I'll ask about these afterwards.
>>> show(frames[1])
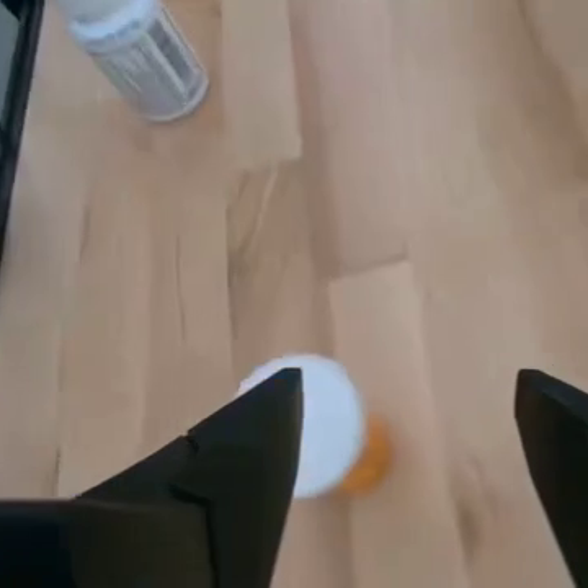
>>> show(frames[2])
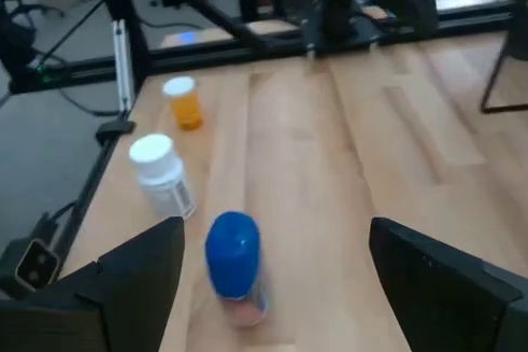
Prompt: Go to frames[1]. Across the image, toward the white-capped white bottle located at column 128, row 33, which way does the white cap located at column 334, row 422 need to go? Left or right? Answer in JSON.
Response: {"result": "left"}

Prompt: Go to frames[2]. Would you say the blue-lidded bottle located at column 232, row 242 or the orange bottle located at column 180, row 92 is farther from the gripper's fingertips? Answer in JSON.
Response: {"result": "orange bottle"}

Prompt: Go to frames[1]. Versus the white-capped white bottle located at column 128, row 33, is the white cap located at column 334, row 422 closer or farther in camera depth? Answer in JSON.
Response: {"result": "closer"}

